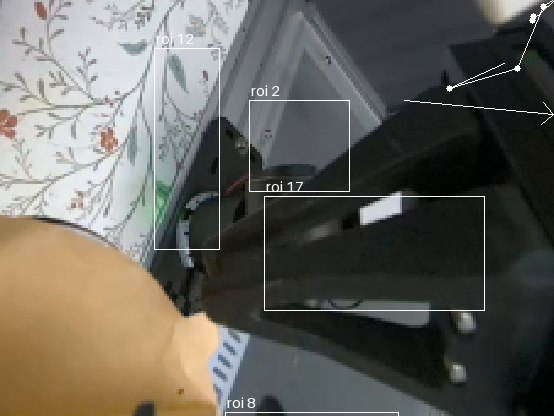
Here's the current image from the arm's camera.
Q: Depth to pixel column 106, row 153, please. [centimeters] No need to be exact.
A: I'd say 35 cm.
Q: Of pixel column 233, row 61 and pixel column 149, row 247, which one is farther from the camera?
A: Pixel column 233, row 61, it's more distant.
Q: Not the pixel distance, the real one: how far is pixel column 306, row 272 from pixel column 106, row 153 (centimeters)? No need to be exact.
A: approx 27 cm
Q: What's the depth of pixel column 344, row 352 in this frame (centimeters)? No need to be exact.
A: 14 cm.
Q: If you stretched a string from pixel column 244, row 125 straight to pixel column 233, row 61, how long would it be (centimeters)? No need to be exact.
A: approx 6 cm
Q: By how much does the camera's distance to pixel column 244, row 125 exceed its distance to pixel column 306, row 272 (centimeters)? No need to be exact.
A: 35 cm more distance.
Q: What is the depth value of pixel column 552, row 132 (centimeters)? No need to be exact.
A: Looks like 11 cm.
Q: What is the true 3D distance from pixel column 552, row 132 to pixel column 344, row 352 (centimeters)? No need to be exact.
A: I'd say 7 cm.
